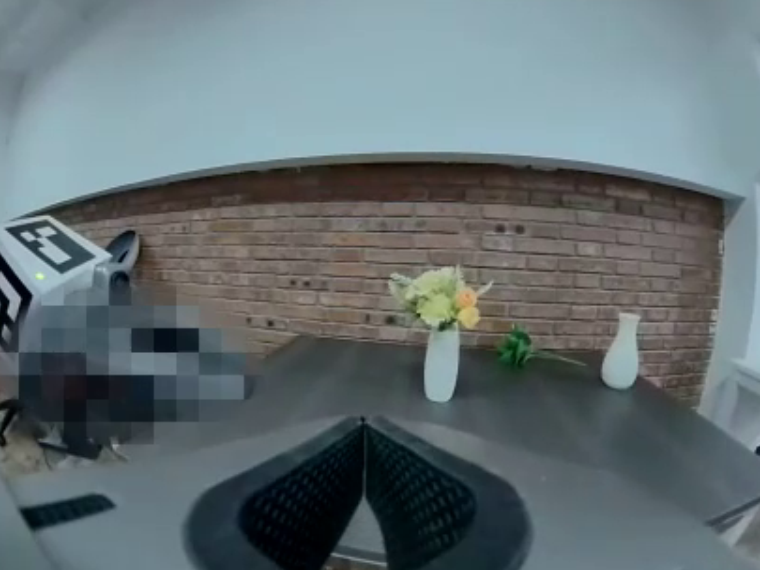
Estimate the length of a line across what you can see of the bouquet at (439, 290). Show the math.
True size ≈ 12.8 cm
Opposite edges: (438, 269), (443, 329)
Size in pixels = √((443 − 438)² + (329 − 269)²) = 60 px
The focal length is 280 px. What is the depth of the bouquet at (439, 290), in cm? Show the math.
Depth = focal length × true size / size in pixels = 280 × 12.8 / 60 = 59.7 cm
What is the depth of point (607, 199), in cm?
86.6
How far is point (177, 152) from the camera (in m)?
1.053
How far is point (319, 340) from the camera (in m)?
1.098
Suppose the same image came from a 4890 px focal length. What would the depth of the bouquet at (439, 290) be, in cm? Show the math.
Depth = focal length × true size / size in pixels = 4890 × 12.8 / 60 = 1043.2 cm
